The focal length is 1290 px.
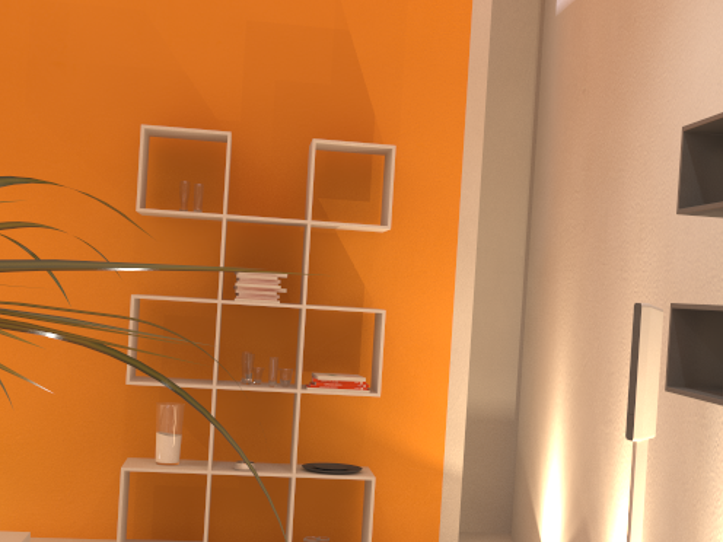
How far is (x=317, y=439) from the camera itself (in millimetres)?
6535

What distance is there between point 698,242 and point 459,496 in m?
2.69

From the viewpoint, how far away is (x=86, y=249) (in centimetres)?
645

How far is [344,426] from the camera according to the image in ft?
21.5

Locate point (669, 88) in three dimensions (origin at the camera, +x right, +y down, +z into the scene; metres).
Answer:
(1.14, -0.68, 4.73)

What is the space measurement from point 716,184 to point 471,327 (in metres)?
2.91

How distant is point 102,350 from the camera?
1255mm

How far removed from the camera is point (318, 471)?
6165mm

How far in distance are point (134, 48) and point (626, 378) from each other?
9.82ft

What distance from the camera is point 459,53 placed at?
261 inches

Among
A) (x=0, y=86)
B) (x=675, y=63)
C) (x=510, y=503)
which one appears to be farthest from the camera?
(x=510, y=503)

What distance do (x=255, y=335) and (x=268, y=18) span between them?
158 centimetres

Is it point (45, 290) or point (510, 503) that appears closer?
point (45, 290)

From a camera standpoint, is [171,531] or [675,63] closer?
[675,63]

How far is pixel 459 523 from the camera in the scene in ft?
23.3

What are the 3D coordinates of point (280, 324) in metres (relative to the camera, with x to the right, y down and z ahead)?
(-0.40, 0.27, 6.53)

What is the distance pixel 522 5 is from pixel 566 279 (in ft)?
6.06

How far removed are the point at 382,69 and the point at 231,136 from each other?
929 mm

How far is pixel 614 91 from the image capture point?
548cm

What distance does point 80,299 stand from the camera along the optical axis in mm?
6442

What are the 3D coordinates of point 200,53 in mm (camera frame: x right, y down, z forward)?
(-786, -1071, 6503)

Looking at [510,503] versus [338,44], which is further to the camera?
[510,503]

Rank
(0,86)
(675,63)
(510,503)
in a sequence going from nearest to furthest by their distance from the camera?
(675,63)
(0,86)
(510,503)
